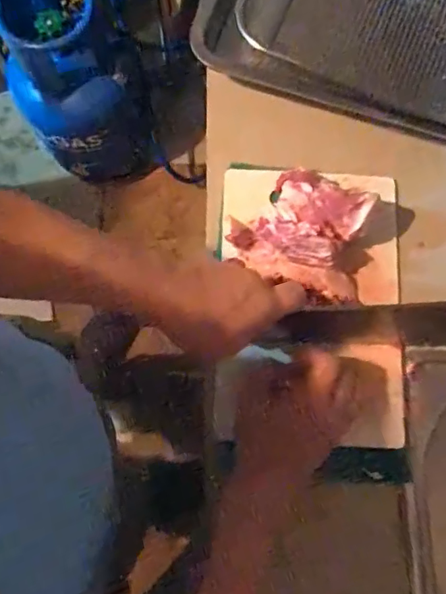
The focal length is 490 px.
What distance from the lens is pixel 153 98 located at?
3.853 feet

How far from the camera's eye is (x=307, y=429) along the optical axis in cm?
47.2

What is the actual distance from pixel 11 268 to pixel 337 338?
0.288 m

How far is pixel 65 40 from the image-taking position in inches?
43.27

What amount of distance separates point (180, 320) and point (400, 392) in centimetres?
24.3

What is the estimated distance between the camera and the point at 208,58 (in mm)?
534

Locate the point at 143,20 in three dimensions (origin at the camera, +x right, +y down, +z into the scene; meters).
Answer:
(-0.181, -0.630, 1.087)

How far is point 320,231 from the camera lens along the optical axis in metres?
0.464

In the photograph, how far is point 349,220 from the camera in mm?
471

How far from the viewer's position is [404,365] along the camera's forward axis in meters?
0.502

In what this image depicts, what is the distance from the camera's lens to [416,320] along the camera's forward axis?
1.420ft

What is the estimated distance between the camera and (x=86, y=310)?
0.362 m

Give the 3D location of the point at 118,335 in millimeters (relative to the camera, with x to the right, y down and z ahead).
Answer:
(-79, 27, 376)

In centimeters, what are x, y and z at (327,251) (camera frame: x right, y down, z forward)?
(9.8, -4.5, 46.6)
